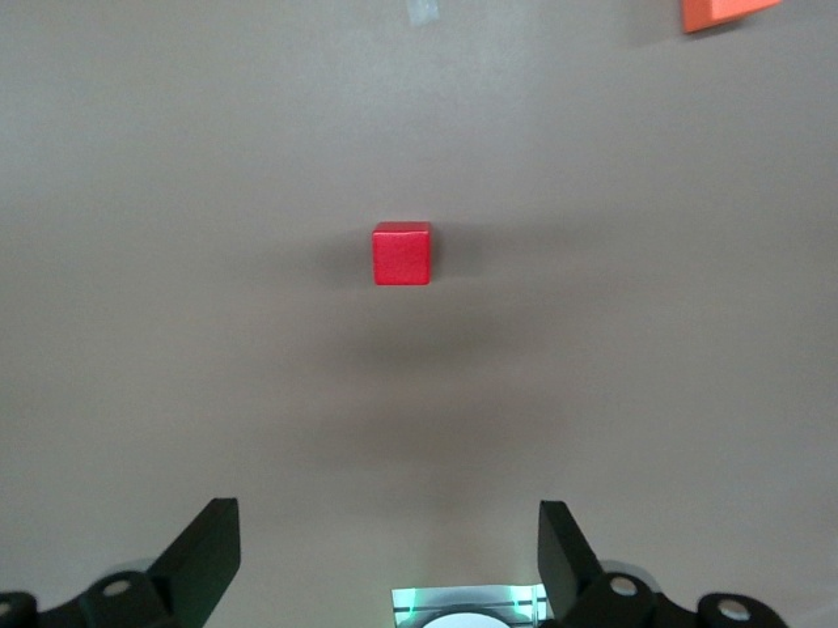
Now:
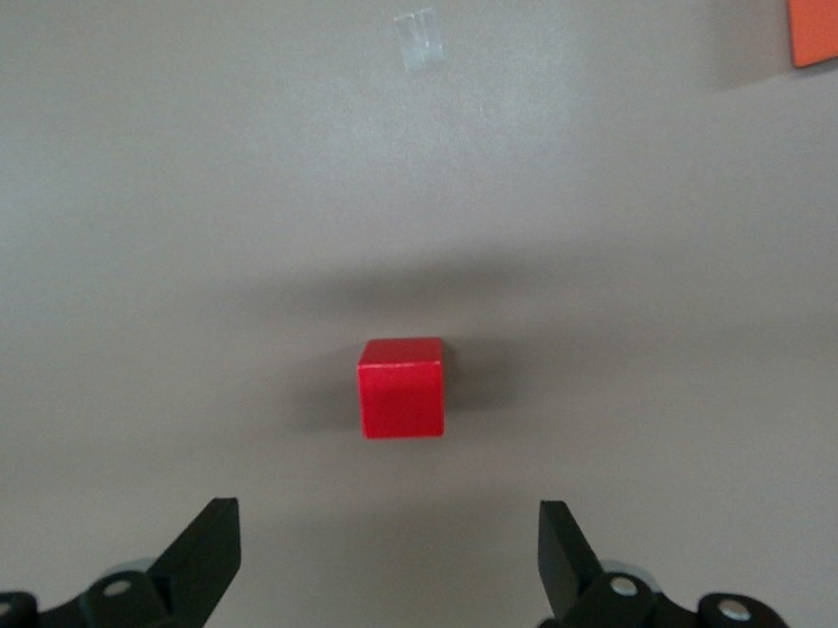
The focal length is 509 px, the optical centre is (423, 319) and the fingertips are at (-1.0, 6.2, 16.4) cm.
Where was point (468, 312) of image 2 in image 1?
[451, 204]
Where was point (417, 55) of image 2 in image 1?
[419, 14]
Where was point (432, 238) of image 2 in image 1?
[427, 149]
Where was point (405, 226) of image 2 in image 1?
[407, 139]
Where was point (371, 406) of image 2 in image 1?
[381, 261]
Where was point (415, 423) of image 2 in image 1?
[414, 275]
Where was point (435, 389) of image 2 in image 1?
[426, 251]
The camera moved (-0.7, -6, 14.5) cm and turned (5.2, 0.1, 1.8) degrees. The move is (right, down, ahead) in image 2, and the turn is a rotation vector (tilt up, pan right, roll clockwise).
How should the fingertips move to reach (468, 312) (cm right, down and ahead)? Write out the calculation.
Match in image 1: (451, 204)
Lens distortion: small
With the camera's turn undone = (451, 204) rotated by (-5.2, -0.1, -1.8) degrees = (447, 251)
Parallax in y = 251 - 312 = -61 px
Pixels from centre = 251 - 319 = -68 px
Depth = (focal length · move down - pixels from centre · move ahead) / parallax = (509 · (-6) - (-68) · 14.5) / (-61) = (-3054 - (-986)) / (-61) = -2068 / (-61) = 33.9 cm
Right of the camera = (x - centre x) · depth / focal length = (468 - 423) · 33.9 / 509 = 3.0 cm
Down from the camera = (y - centre y) · depth / focal length = (312 - 319) · 33.9 / 509 = -0.5 cm
From the fingertips = (right, down, depth) - fingertips = (3.0, -0.5, 33.9) - (-1.0, 6.2, 16.4) = (4.0, -6.7, 17.5) cm
Between the fingers? no
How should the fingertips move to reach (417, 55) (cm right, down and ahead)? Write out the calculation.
Match in image 1: (419, 14)
Lens distortion: small, but the point shifts too little to triangulate reliably
Estimated depth ≈ 29.6 cm
Right of the camera ≈ -0.4 cm
Down from the camera ≈ -15.5 cm
From the fingertips = (right, down, depth) - fingertips = (-0.4, -15.5, 29.6) - (-1.0, 6.2, 16.4) = (0.6, -21.7, 13.2) cm
Between the fingers? no
